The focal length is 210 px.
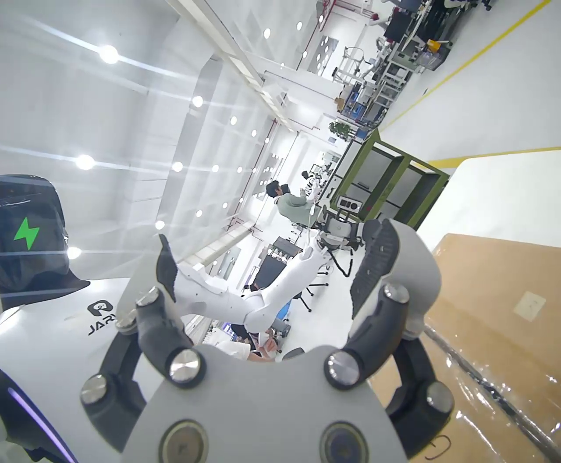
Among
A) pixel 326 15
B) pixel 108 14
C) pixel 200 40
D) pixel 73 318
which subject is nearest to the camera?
pixel 73 318

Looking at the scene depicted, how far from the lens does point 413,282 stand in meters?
0.075

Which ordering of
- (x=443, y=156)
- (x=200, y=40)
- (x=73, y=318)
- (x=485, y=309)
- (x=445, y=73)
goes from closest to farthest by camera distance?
(x=485, y=309) < (x=73, y=318) < (x=443, y=156) < (x=445, y=73) < (x=200, y=40)

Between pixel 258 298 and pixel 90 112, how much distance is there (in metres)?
3.566

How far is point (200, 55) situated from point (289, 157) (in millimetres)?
3760

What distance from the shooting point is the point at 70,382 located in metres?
0.254

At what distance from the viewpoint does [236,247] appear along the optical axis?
21.460 feet

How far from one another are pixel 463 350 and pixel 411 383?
17.8 cm

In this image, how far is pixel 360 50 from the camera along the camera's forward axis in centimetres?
508.2

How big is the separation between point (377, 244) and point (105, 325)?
15.96 inches

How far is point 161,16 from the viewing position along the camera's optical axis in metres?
2.670

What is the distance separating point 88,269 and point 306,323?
402.8 centimetres

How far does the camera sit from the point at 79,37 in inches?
83.39

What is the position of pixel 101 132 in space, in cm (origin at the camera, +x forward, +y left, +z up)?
(290.7, 245.3, 133.9)

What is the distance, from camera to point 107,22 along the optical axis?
224.7 cm

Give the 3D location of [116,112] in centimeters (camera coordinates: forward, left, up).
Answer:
(293.5, 225.3, 164.8)

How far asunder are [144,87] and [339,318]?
423.2 cm

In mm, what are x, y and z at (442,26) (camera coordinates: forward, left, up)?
(2882, -2749, 3169)

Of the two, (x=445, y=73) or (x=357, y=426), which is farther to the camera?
(x=445, y=73)

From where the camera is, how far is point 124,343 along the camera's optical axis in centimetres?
7.1

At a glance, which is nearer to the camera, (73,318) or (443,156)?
(73,318)

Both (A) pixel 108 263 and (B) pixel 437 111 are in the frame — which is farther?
(A) pixel 108 263

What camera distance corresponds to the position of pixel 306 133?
6501 millimetres
